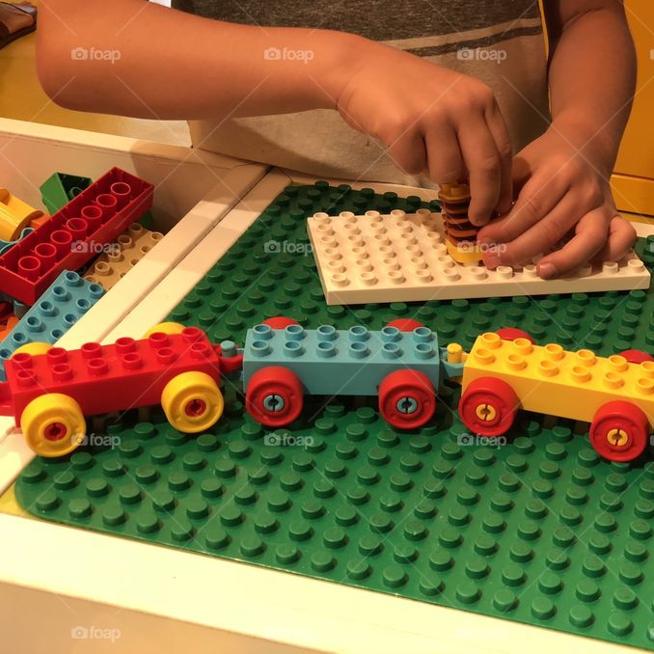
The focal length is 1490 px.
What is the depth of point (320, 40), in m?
0.804
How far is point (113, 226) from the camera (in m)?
0.867
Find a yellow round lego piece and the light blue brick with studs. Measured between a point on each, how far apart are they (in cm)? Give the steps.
Yellow round lego piece: at (53, 424), depth ≈ 68.2 cm
Light blue brick with studs: at (342, 355), depth ≈ 71.8 cm
Difference in the image plane ≈ 13.4 cm
Depth difference = 71.8 − 68.2 = 3.6 cm
Distance = √(difference in the image plane² + depth difference²) = √(13.4² + 3.6²) = 13.9 cm
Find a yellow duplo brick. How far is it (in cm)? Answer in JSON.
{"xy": [564, 377], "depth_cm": 71.1}
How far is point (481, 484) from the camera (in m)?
0.686
